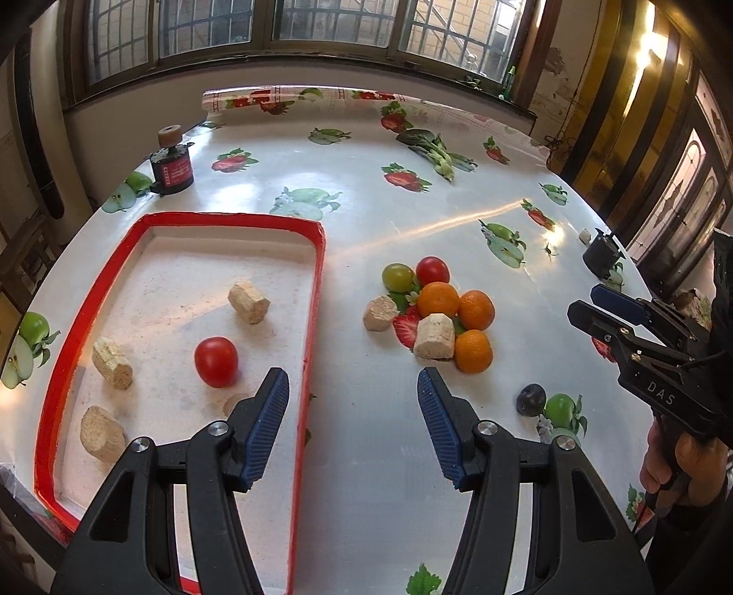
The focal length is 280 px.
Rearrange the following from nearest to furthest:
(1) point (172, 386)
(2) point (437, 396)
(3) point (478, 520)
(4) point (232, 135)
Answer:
(3) point (478, 520) < (2) point (437, 396) < (1) point (172, 386) < (4) point (232, 135)

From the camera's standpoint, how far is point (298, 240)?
0.883ft

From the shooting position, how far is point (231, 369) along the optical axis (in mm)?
170

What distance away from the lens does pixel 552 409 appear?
200mm

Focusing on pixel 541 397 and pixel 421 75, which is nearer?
pixel 541 397

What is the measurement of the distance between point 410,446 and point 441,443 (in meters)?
0.107

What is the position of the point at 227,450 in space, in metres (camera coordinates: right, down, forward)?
(-0.037, 0.045, 0.070)

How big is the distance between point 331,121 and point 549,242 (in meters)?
0.489

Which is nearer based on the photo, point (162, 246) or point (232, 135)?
point (162, 246)

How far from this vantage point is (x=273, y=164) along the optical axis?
1.246 feet

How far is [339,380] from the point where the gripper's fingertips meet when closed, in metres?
0.072

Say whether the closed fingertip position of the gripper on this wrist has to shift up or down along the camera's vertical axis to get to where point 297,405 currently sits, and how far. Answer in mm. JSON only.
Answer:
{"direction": "down", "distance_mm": 37}

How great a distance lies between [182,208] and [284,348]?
24.1 centimetres

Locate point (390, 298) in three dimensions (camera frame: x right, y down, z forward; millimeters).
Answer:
(34, -2, 251)

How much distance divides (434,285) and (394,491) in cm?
16.2

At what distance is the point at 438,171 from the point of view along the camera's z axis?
0.432 meters

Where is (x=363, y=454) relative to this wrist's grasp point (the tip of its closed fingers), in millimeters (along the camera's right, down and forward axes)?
(8, 68, 37)

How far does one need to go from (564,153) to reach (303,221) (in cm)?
163.4

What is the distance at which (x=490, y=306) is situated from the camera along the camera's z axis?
0.227 meters

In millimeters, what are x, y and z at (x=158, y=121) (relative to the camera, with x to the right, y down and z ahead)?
(-1053, -972, 1031)

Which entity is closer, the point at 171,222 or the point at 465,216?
the point at 171,222

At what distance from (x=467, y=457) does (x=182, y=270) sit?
26.7cm

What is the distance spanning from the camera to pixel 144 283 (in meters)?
0.218

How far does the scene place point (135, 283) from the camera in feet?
0.709

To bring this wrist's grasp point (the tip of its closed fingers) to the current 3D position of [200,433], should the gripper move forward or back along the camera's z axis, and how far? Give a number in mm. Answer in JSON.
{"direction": "back", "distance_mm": 60}

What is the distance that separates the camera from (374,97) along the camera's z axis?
45.4cm

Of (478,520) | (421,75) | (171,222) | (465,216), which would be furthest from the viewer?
(421,75)
